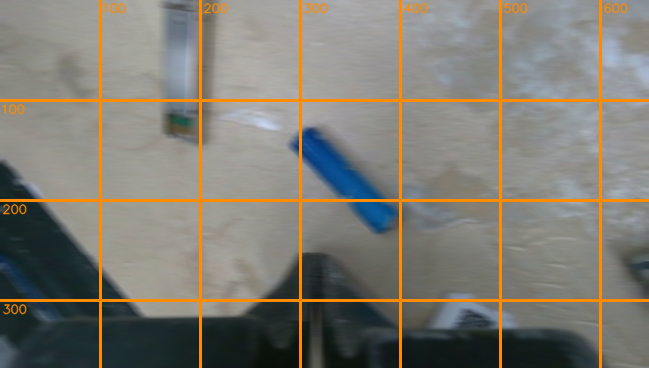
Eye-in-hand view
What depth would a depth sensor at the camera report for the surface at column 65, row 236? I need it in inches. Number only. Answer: 8.2
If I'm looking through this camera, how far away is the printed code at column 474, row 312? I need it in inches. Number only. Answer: 5.3
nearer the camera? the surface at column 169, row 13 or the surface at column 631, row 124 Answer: surface at column 631, row 124
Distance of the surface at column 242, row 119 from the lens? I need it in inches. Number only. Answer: 5.9
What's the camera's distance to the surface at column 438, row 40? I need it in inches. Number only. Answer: 4.8
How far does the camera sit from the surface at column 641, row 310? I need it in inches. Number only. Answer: 4.6
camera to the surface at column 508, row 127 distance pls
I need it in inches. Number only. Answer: 4.7
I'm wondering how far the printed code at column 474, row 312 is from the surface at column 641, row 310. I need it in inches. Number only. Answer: 1.9
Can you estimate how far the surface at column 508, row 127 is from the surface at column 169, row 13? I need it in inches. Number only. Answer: 4.7
